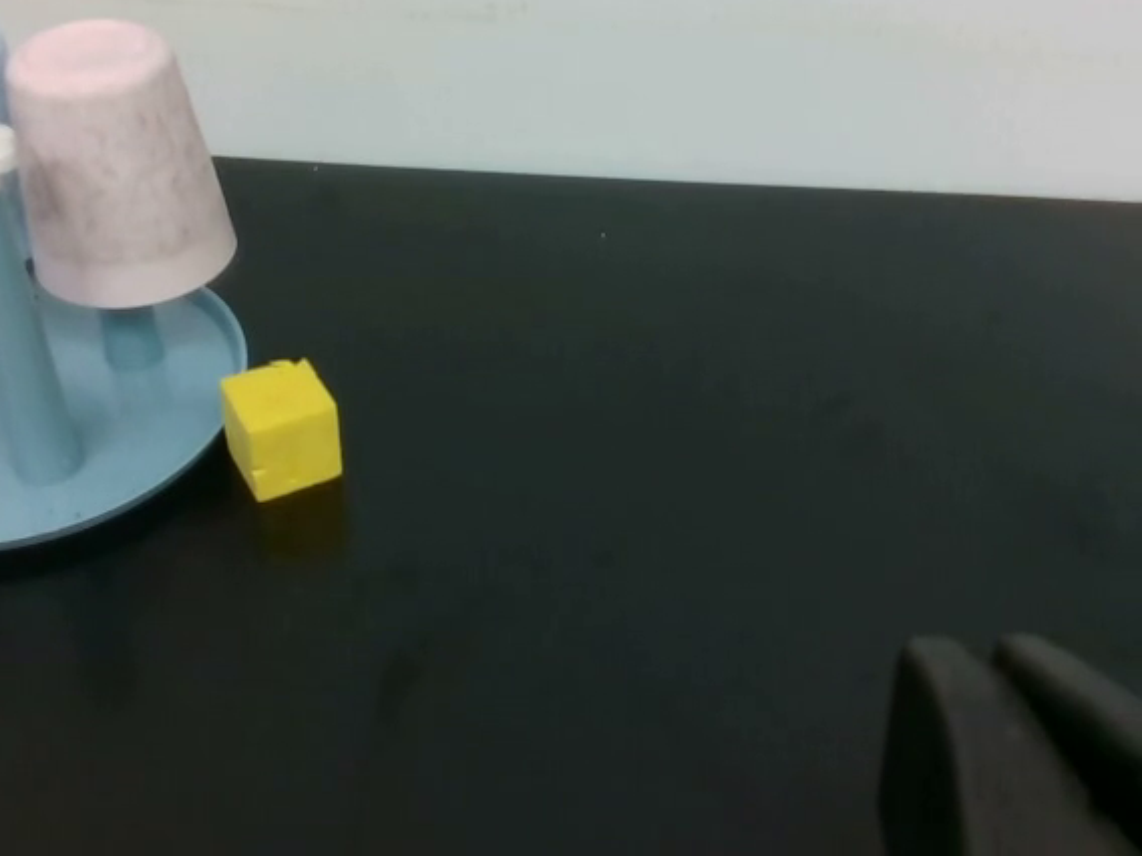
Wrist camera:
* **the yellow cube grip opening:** 1.5 in
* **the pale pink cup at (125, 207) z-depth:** 14.6 in
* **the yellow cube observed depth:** 15.2 in
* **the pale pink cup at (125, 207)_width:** 2.2 in
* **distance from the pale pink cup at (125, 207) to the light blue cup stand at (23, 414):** 2.8 in
